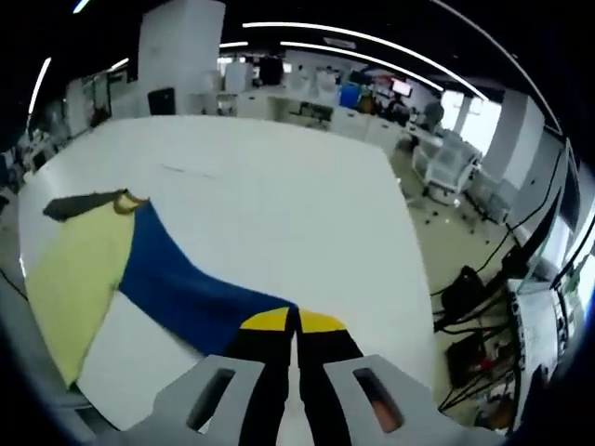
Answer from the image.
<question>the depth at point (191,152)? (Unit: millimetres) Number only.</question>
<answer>575</answer>
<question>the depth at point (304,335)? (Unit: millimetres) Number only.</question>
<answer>79</answer>
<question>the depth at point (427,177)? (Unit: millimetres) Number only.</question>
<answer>1488</answer>
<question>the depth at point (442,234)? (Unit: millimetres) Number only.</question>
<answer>1683</answer>
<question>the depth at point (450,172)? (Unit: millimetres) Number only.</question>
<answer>1466</answer>
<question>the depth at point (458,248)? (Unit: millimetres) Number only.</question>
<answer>1559</answer>
